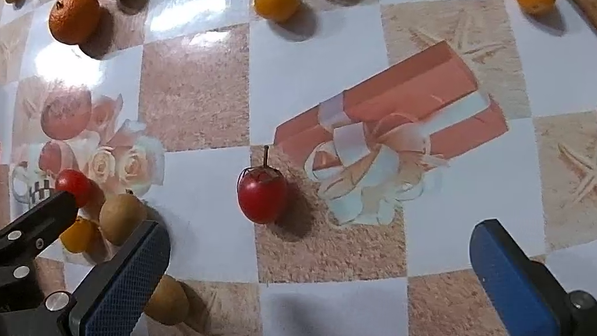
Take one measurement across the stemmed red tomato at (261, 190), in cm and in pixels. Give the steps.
True span ≈ 2.5 cm
Endpoints: (248, 167), (278, 220)
Span in the image = sqrt((278 - 248)^2 + (220 - 167)^2) = 61 px
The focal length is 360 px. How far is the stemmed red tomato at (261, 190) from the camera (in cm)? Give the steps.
Depth = focal length * true span / span in the image = 360 * 2.5 / 61 = 14.8 cm
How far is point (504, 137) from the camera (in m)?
0.146
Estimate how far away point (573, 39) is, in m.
0.148
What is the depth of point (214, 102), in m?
0.171
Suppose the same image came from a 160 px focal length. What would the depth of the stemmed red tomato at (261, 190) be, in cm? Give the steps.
Depth = focal length * true span / span in the image = 160 * 2.5 / 61 = 6.6 cm
